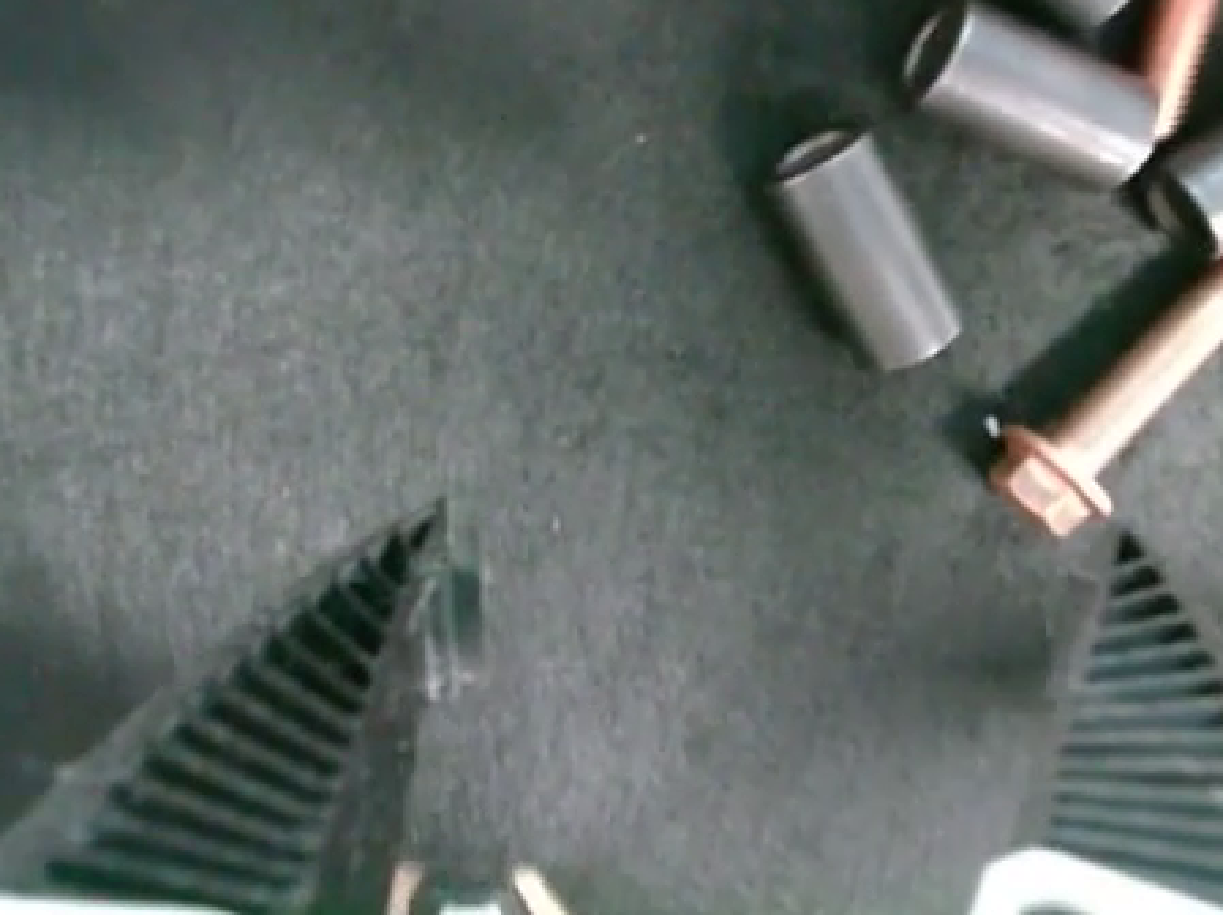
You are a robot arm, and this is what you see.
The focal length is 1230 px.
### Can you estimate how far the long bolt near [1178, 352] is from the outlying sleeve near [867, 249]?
About 5 centimeters, straight-line.

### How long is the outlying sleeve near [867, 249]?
4 centimeters.

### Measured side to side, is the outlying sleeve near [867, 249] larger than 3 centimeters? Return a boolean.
false

